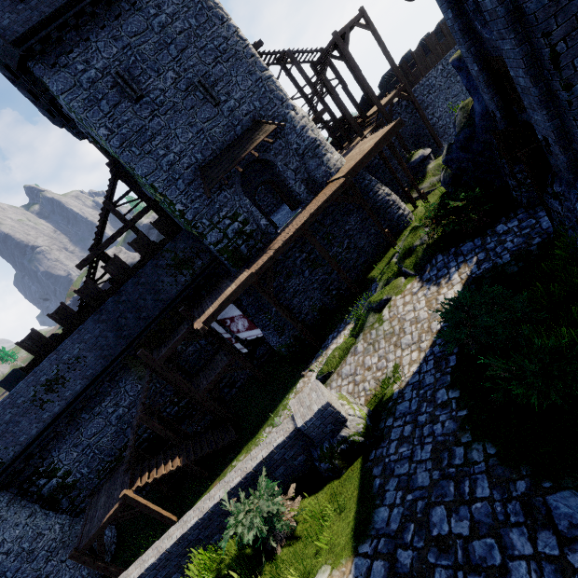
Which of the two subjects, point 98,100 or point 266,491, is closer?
point 266,491

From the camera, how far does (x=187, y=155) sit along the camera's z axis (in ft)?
54.5

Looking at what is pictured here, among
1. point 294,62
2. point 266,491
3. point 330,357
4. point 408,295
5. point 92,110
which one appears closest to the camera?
point 266,491

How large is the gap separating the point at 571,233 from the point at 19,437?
2499 centimetres

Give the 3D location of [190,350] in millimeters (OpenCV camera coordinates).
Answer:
(-6592, 4096, 20109)

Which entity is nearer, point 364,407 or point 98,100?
point 364,407

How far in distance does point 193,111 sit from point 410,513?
19.1m

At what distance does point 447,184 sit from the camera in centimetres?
1275

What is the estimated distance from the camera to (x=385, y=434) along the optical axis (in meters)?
7.23

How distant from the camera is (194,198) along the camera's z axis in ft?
55.8

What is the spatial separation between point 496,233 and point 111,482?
71.7 ft

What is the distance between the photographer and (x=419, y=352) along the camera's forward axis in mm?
9049

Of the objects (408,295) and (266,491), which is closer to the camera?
(266,491)

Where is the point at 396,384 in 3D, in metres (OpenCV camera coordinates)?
(3.21, 2.84, 8.87)

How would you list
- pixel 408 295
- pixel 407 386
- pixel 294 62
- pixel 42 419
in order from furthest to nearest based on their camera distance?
pixel 294 62 → pixel 42 419 → pixel 408 295 → pixel 407 386

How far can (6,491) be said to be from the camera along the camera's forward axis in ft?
54.1

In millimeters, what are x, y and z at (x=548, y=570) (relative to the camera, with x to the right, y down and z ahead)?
(2884, 3118, 3301)

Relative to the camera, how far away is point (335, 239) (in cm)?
1964

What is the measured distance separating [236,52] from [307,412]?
19167mm

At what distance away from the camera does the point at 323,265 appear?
19.3 m

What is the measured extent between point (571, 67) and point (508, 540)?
22.8 ft

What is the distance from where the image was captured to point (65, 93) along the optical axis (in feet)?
47.5

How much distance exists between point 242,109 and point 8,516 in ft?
81.5
